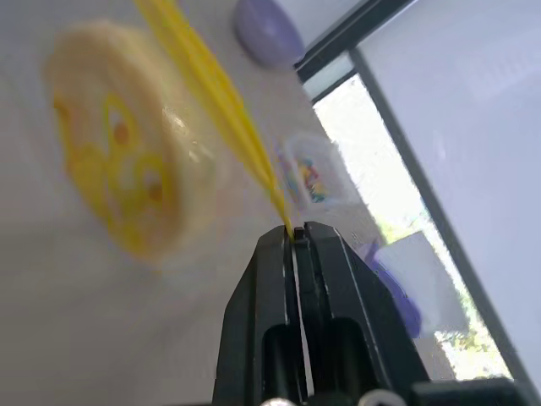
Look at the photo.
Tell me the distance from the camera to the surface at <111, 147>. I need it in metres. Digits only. 0.165
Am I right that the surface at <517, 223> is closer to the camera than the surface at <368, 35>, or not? Yes.
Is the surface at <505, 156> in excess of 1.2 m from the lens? No.
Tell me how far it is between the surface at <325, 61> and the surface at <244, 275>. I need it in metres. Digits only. 0.794
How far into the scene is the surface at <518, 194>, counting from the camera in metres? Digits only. 0.590
